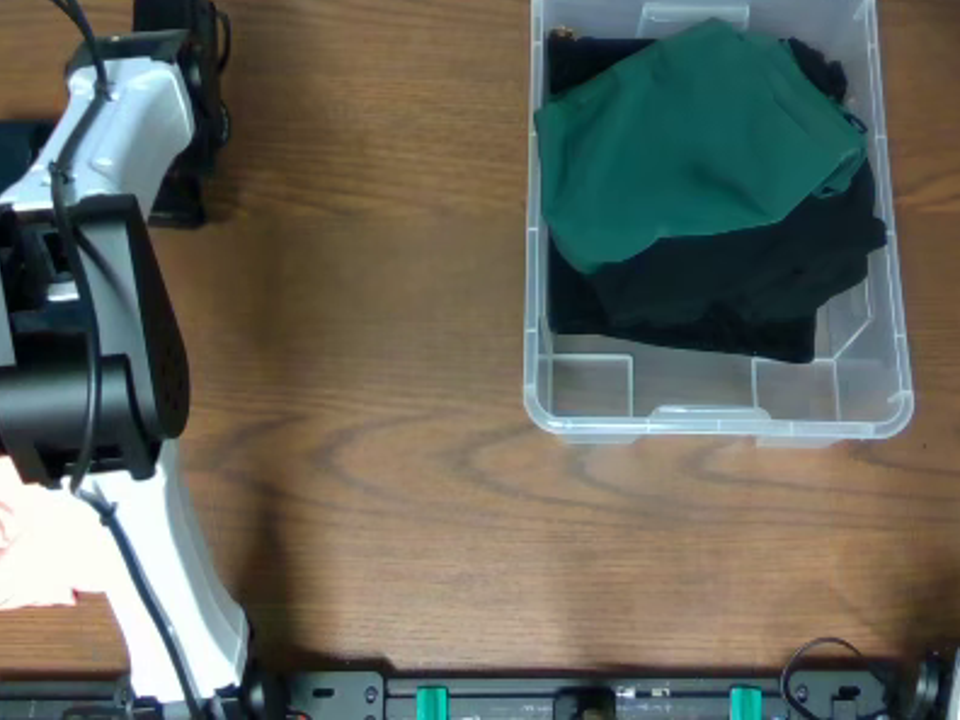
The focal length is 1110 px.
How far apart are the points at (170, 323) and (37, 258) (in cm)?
7.2
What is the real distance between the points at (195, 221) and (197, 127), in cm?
19.8
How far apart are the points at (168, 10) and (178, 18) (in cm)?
0.9
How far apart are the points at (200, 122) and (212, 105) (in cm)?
1.9
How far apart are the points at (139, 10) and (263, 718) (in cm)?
48.6
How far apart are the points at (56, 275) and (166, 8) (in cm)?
29.0
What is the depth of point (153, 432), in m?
0.543
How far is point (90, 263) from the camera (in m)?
0.522
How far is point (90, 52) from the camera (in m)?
0.698
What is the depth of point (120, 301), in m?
0.525
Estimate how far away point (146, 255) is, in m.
0.544
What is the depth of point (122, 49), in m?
0.697
